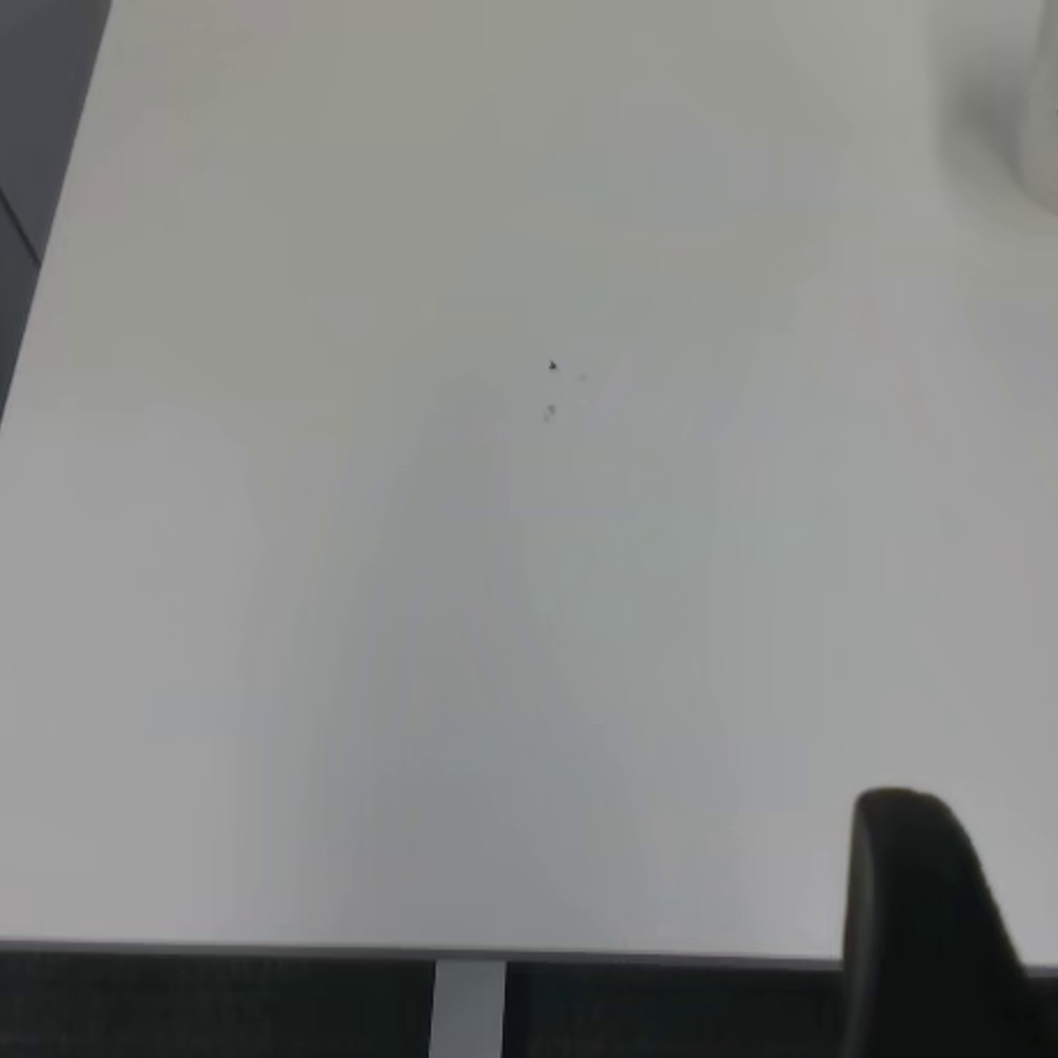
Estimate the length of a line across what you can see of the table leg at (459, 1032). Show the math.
True size ≈ 5.8 cm
Edges: (432, 1031), (501, 1035)
Size in the image = √((501 - 432)² + (1035 - 1031)²) = 69 px
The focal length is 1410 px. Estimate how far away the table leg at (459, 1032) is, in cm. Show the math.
Depth = focal length · true size / size in the image = 1410 · 5.8 / 69 = 118.5 cm
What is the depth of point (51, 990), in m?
1.240
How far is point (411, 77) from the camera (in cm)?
63.9
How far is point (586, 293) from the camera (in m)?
0.586
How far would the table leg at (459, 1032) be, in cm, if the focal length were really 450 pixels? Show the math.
Depth = focal length · true size / size in the image = 450 · 5.8 / 69 = 37.8 cm
